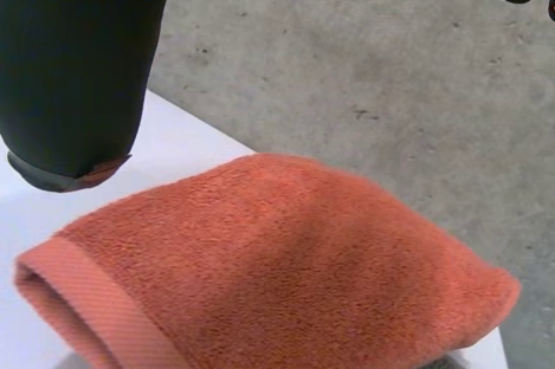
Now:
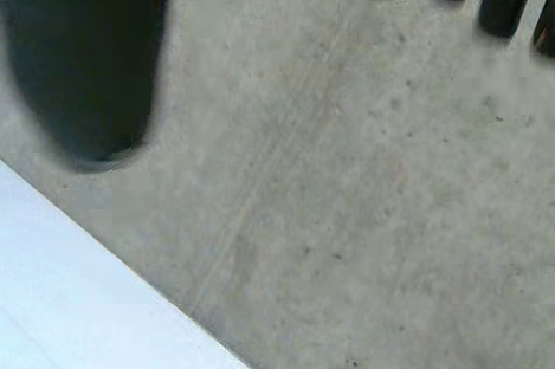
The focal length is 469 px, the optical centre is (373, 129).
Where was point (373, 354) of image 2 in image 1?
[220, 39]
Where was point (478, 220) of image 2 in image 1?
out of view
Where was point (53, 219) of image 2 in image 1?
out of view
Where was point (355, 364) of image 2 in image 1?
[205, 50]
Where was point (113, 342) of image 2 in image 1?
out of view
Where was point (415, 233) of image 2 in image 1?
out of view
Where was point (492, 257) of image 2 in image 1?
out of view
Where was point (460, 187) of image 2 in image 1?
out of view
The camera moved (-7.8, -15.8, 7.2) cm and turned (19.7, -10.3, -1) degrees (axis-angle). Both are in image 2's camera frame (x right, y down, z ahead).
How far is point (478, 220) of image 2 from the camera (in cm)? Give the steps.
In image 1: out of view, so can't triangulate
Depth by eye ~ 49.4 cm
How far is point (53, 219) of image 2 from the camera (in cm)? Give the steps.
In image 1: out of view, so can't triangulate
Depth by eye ~ 62.7 cm
